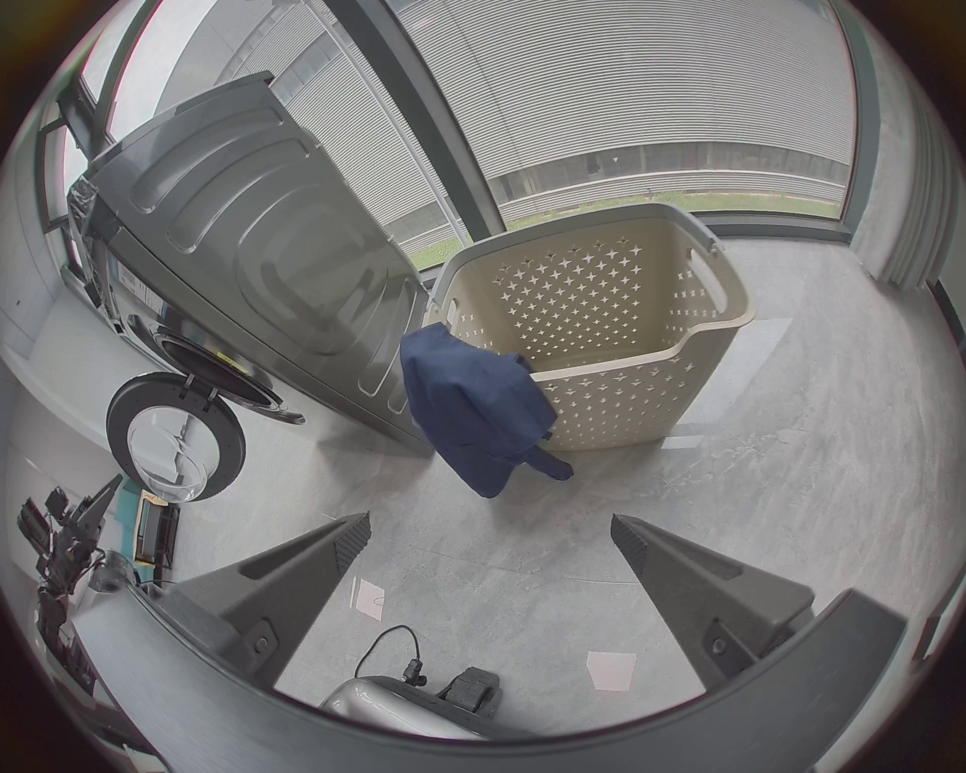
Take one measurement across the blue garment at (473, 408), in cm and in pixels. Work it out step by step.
Physical span ≈ 14.7 cm
Endpoints: (419, 425), (540, 389)
Span in pixels = √((540 - 419)² + (425 - 389)²) = 126 px
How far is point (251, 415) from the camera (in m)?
1.270
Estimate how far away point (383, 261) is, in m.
0.499
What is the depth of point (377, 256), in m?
0.486
